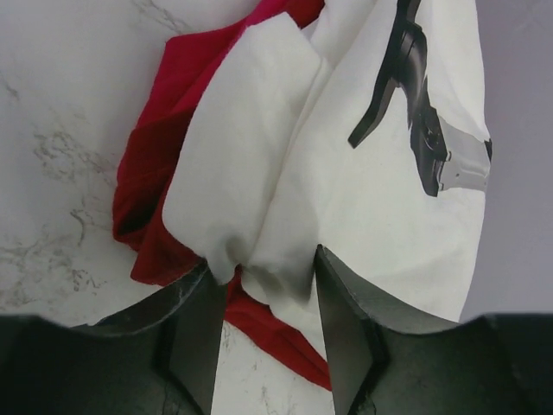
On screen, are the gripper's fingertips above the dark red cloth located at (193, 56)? no
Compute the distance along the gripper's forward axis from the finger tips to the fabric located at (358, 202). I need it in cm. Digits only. 2.2
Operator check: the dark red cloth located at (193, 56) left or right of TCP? left
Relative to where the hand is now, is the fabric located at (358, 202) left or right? right
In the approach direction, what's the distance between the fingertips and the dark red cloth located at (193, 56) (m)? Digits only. 0.074
